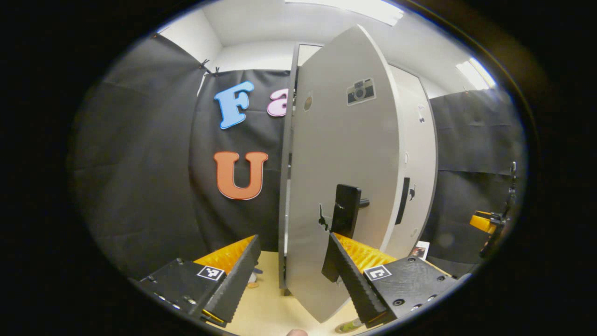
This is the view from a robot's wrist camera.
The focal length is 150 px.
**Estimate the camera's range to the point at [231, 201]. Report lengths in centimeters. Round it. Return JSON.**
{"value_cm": 78}

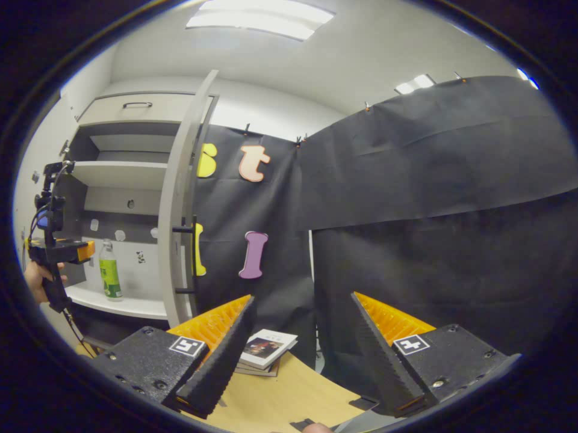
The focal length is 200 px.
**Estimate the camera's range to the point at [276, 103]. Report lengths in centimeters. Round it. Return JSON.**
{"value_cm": 152}

